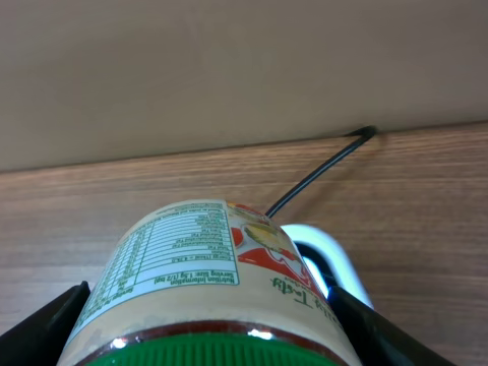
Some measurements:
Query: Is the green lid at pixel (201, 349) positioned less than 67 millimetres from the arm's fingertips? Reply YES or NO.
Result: YES.
